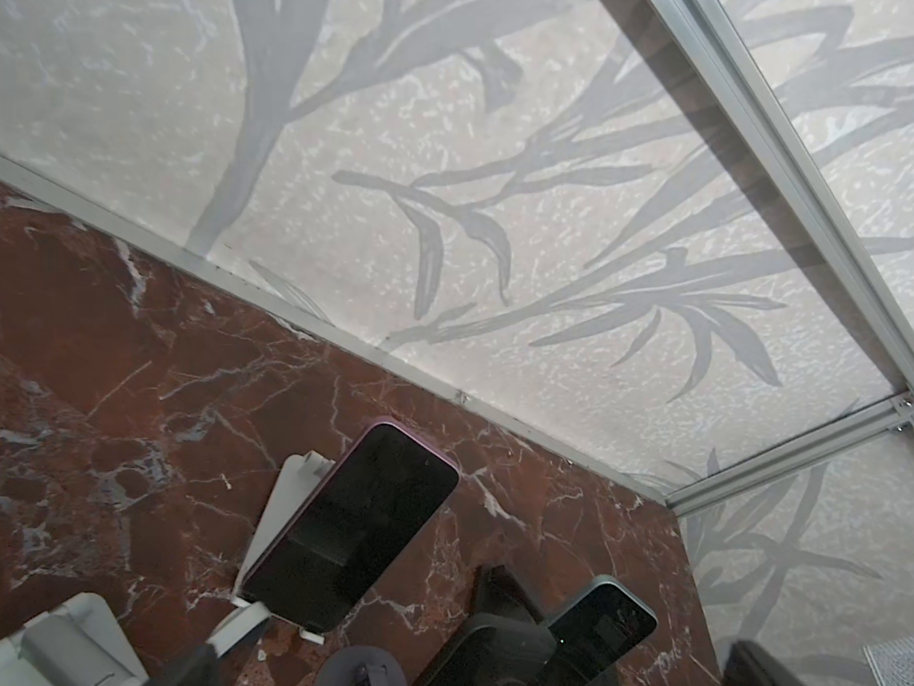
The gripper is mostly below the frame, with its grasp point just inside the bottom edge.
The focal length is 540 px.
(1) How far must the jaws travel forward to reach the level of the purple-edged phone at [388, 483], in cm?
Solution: 20.5 cm
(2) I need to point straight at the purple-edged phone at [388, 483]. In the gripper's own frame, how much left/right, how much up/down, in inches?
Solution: left 1.9 in, down 4.7 in
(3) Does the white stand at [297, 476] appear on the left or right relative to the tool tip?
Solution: left
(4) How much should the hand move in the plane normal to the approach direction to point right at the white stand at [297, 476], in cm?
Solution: left 13.3 cm, down 17.3 cm
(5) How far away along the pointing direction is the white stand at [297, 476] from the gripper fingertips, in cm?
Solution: 28.0 cm
